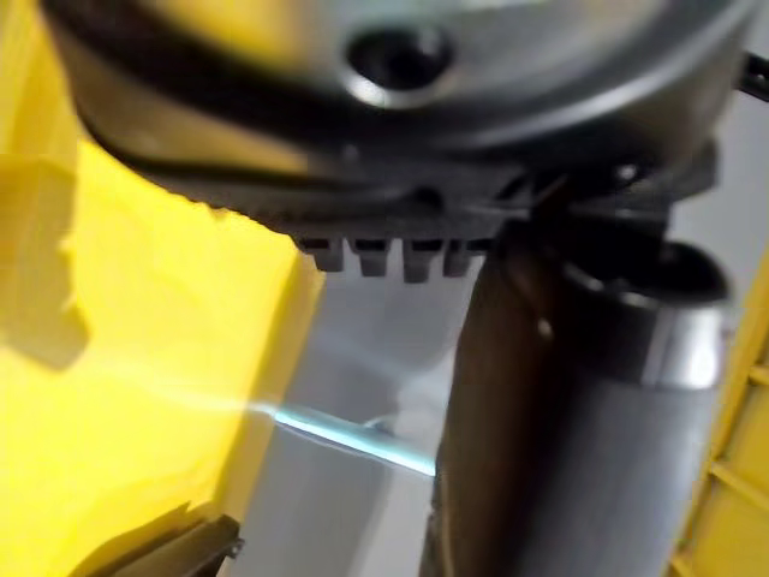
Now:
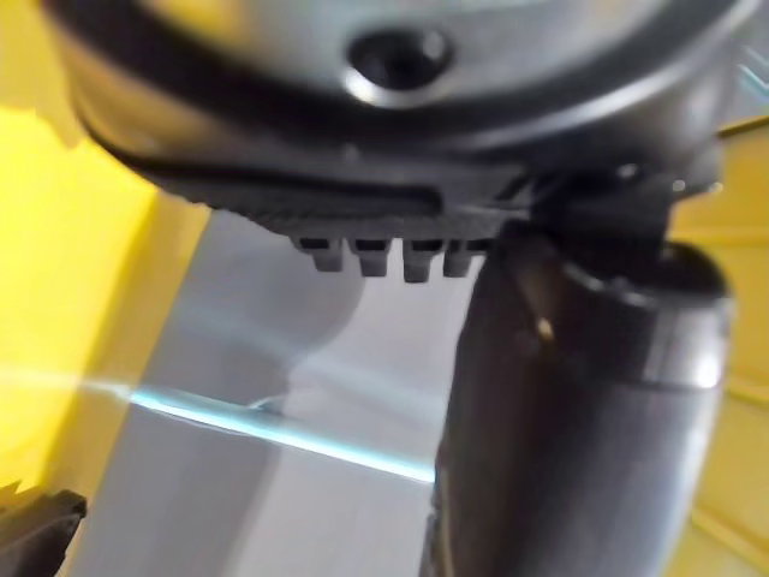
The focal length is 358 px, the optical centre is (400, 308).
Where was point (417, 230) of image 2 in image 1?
on the gripper
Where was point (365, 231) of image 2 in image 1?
on the gripper
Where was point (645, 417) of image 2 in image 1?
moved
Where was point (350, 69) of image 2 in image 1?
moved
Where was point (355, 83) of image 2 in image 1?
moved
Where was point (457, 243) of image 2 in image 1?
on the gripper
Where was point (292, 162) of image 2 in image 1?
on the gripper
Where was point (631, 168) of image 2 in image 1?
on the gripper
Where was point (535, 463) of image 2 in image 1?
on the gripper
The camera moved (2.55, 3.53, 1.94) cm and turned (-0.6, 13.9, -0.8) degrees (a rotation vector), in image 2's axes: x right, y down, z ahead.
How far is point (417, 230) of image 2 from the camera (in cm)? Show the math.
Match in image 1: it moves with the camera, so can't triangulate
Depth by eye ≈ 7.3 cm
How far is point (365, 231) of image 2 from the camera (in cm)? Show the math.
Match in image 1: it moves with the camera, so can't triangulate
Depth by eye ≈ 7.5 cm
